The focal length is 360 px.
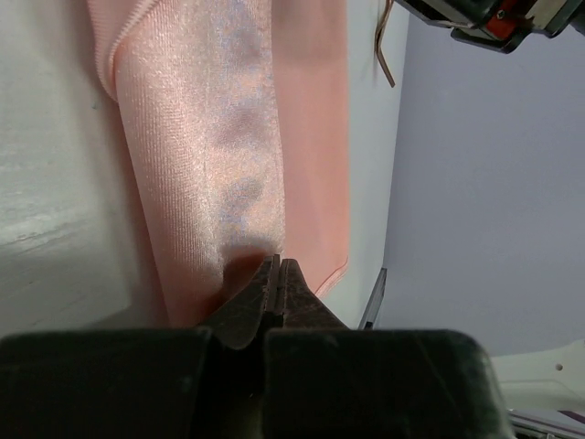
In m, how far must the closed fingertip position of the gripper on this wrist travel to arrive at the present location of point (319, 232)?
0.09

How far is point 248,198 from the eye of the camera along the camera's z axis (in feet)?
0.44

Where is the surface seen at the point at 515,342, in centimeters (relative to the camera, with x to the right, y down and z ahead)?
(46.2, 24.6, 74.0)

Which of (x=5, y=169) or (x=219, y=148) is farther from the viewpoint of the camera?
(x=219, y=148)

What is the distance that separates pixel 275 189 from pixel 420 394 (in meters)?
0.12

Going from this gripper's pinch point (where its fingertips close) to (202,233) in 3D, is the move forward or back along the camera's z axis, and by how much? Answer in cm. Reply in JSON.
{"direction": "back", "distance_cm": 4.6}

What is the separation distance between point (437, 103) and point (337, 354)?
0.73 metres

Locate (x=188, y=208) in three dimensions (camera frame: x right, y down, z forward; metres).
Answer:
(-0.029, -0.005, 0.097)

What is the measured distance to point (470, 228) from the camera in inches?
28.37

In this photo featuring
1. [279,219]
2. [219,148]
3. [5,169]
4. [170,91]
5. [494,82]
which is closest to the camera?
[5,169]

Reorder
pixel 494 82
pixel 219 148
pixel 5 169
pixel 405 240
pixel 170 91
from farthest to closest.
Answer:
pixel 405 240 > pixel 494 82 > pixel 219 148 > pixel 170 91 > pixel 5 169

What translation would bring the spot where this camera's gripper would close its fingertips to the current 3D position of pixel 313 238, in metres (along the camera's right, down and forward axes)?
(0.018, -0.008, 0.074)

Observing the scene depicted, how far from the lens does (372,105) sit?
1.291ft

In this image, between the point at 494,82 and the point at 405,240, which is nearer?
the point at 494,82

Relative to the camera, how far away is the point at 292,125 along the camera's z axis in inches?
6.99

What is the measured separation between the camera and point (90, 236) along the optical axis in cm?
7.8

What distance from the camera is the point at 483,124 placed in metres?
0.66

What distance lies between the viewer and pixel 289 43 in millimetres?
162

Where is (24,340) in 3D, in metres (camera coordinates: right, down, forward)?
(-0.026, 0.011, 0.034)

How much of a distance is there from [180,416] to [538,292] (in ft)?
2.75

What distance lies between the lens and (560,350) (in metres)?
0.37

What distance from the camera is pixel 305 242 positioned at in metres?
0.21

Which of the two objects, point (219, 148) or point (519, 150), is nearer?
point (219, 148)

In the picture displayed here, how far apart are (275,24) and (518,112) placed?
0.64m

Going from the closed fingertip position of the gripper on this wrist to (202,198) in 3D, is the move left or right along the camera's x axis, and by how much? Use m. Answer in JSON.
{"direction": "left", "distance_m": 0.021}

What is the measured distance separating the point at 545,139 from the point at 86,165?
29.66 inches

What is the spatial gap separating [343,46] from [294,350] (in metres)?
0.22
